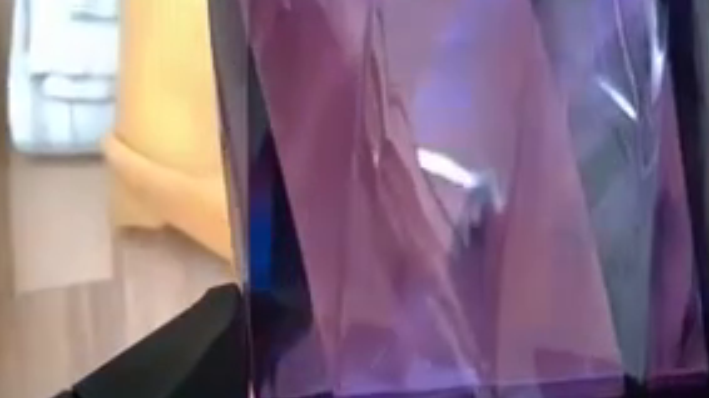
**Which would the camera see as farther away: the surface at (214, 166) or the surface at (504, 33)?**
surface at (214, 166)

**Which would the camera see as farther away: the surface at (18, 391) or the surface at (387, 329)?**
surface at (18, 391)

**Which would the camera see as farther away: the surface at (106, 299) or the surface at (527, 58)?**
surface at (106, 299)

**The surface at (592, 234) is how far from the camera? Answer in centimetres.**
8.5

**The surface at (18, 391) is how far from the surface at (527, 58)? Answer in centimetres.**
32.0

